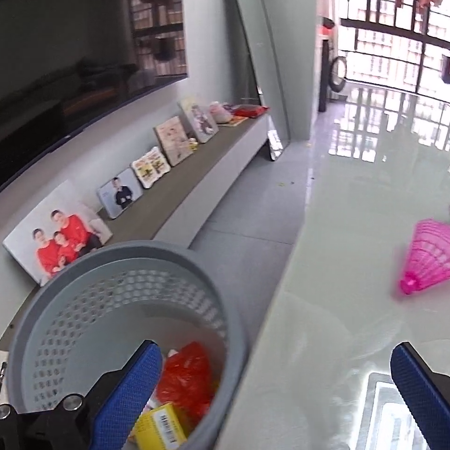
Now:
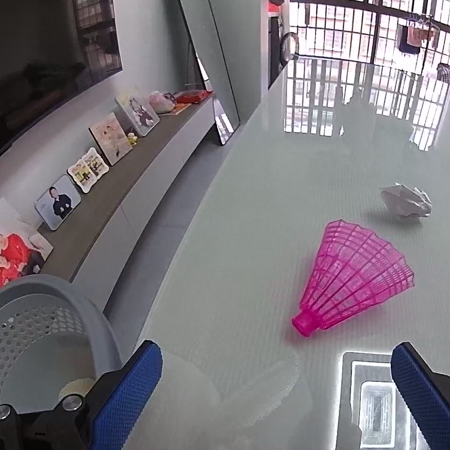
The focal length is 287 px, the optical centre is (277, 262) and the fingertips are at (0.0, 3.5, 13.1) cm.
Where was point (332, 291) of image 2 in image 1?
[429, 263]
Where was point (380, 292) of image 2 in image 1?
out of view
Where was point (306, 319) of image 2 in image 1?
[412, 281]
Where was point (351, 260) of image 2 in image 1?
[439, 243]
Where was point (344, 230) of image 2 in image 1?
[432, 225]
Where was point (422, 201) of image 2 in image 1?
out of view
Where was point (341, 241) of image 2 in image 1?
[430, 232]
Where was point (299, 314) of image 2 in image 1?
[406, 278]
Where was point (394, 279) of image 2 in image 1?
out of view
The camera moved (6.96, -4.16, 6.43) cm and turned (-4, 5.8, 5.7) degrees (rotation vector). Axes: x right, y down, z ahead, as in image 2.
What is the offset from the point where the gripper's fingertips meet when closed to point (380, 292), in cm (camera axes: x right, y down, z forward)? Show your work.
In image 1: out of view, so can't triangulate
Depth ≈ 15.2 cm
Right of the camera ≈ 5.8 cm
Down from the camera ≈ 1.7 cm
From the fingertips = (right, down, depth) − fingertips = (5.8, 1.7, 15.2) − (0.0, 3.5, 13.1) = (5.8, -1.8, 2.1) cm
Between the fingers? no
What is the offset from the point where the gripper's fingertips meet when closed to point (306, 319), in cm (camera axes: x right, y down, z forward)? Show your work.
In image 1: (412, 281)
Lens distortion: too large to triangulate
Depth ≈ 15.8 cm
Right of the camera = (x − centre x) × depth ÷ focal length = (306 − 277) × 15.8 ÷ 287 = 1.6 cm
Down from the camera = (y − centre y) × depth ÷ focal length = (319 − 262) × 15.8 ÷ 287 = 3.1 cm
From the fingertips = (right, down, depth) − fingertips = (1.6, 3.1, 15.8) − (0.0, 3.5, 13.1) = (1.6, -0.4, 2.7) cm
Between the fingers? no
